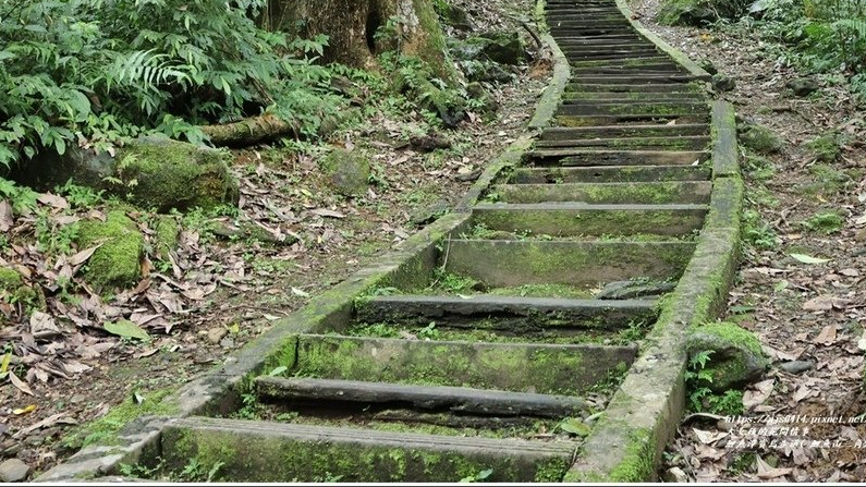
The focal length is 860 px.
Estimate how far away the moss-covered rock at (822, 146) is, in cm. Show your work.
Endpoints: (803, 148), (842, 148)
Physical size ≈ 32.9 cm
Apparent size = 842 - 803 = 39 px
Distance = focal length × physical size / apparent size = 860 × 32.9 / 39 = 725.5 cm
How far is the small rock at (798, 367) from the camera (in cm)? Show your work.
Endpoints: (778, 367), (813, 367)
Physical size ≈ 14.9 cm
Apparent size = 813 - 778 = 35 px
Distance = focal length × physical size / apparent size = 860 × 14.9 / 35 = 366.1 cm
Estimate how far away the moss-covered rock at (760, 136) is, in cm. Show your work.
Endpoints: (737, 134), (784, 144)
Physical size ≈ 42.8 cm
Apparent size = √((784 - 737)² + (144 - 134)²) = 48 px
Distance = focal length × physical size / apparent size = 860 × 42.8 / 48 = 766.8 cm
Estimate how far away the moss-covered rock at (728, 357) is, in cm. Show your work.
Endpoints: (687, 357), (770, 357)
Physical size ≈ 34.4 cm
Apparent size = 770 - 687 = 83 px
Distance = focal length × physical size / apparent size = 860 × 34.4 / 83 = 356.4 cm
